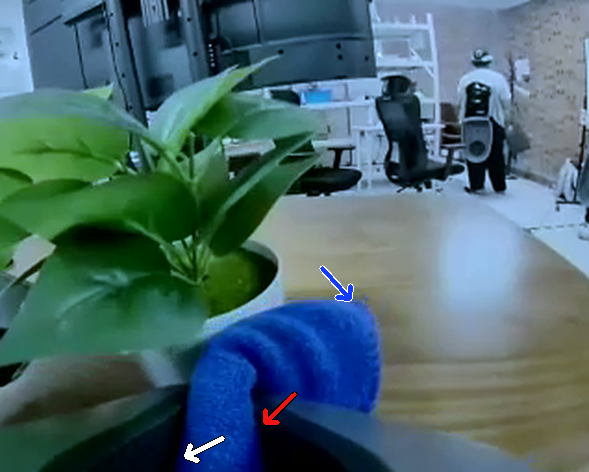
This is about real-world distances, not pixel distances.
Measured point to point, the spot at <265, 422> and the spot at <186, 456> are 2.3 cm apart.
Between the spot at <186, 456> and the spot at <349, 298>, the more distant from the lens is the spot at <349, 298>.
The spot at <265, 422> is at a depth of 6.4 cm.
